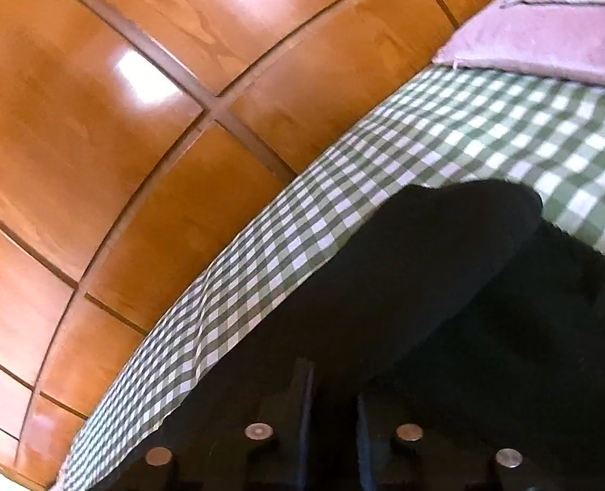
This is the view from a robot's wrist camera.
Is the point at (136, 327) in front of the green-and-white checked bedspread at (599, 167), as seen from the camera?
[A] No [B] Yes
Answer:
A
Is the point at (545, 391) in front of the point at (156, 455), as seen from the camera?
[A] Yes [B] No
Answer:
B
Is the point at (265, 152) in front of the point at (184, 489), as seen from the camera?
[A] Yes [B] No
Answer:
B
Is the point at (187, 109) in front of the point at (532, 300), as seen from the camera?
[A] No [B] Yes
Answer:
A
